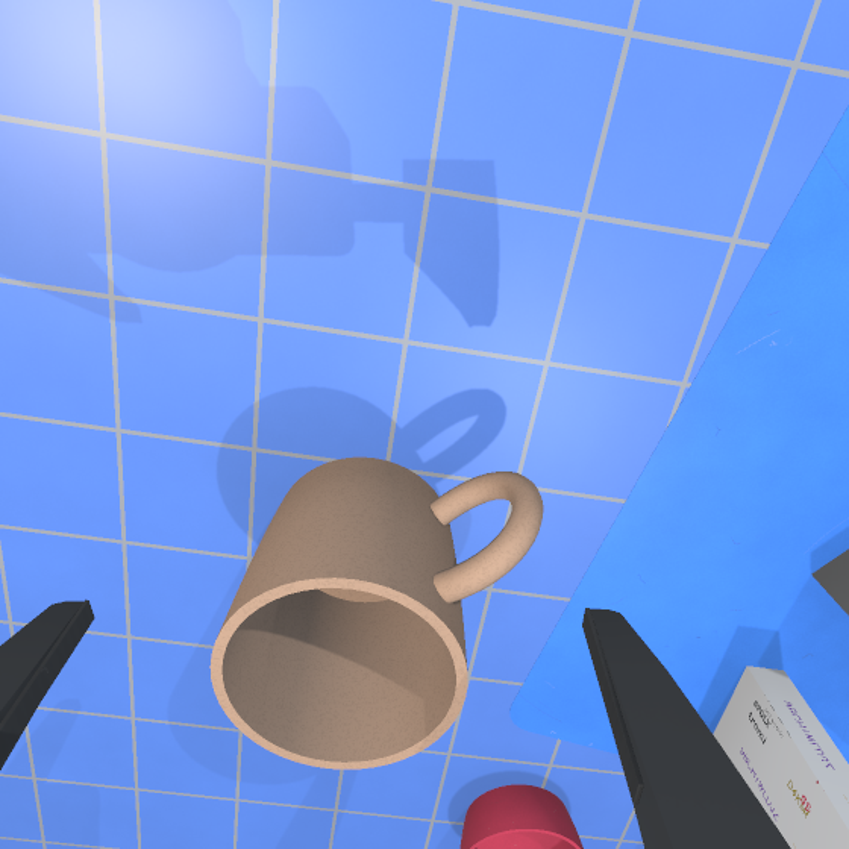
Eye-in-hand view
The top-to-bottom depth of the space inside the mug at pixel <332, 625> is 2.9 inches.
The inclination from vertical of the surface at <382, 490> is 3 deg.
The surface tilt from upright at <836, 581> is 0 deg.
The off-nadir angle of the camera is 24 deg.
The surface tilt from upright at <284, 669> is 1 deg.
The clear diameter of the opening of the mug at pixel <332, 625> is 2.8 inches.
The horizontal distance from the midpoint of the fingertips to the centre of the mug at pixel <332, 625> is 2.1 inches.
